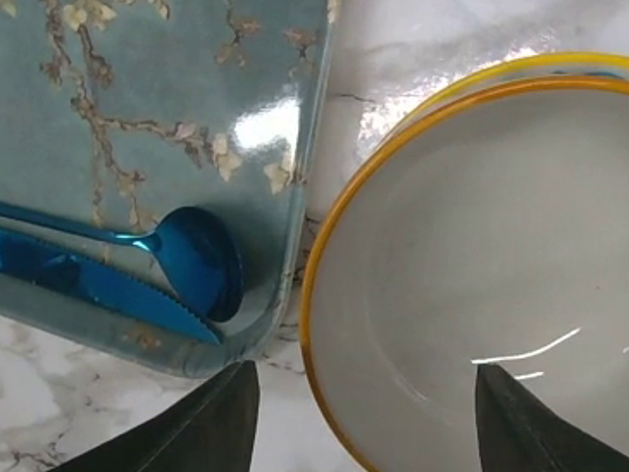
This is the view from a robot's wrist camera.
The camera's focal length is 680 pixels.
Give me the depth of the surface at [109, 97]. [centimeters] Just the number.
26.4
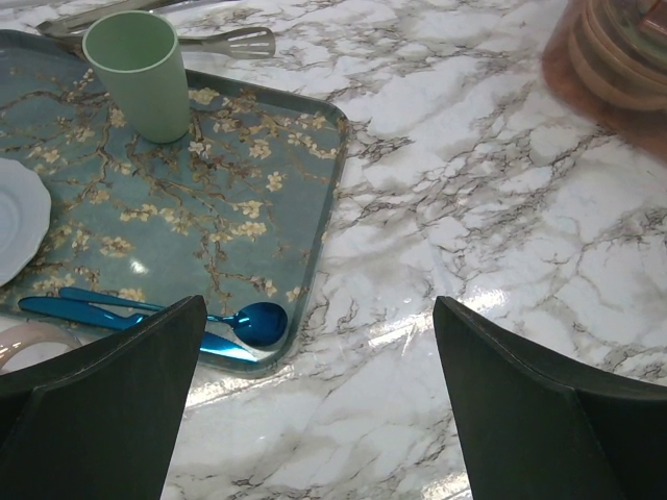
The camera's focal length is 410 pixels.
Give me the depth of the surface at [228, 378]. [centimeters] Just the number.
35.4
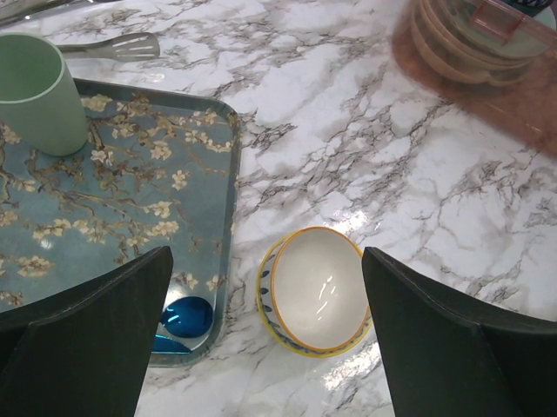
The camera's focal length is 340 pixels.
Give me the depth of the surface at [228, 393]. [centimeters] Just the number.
33.2
